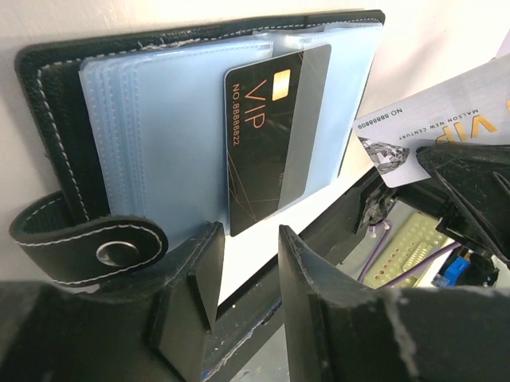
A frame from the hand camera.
With the origin at the black card at [260, 89] and x increasing to the right in the image, is the pale grey credit card at [464, 111]'s x coordinate positive or negative?
positive
If the photo were cut along a vertical line running between the black card at [260, 89] and the pale grey credit card at [464, 111], which piece would hold the black card at [260, 89], the left or right one?
left
